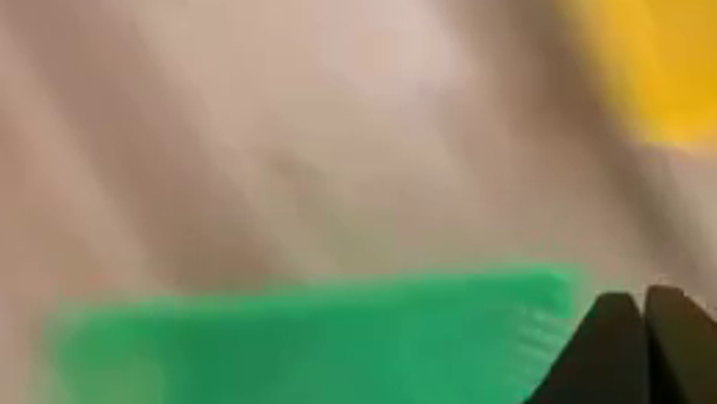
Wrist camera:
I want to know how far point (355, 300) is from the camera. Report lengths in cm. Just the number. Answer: 31.4
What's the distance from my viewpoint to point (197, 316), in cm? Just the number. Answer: 31.7
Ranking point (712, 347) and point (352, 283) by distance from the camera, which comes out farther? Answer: point (352, 283)
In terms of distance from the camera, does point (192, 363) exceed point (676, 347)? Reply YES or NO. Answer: YES
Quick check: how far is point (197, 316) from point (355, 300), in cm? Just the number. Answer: 5.2
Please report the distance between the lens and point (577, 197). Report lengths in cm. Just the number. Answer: 31.2
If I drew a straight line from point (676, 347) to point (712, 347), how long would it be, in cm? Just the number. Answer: 0.4
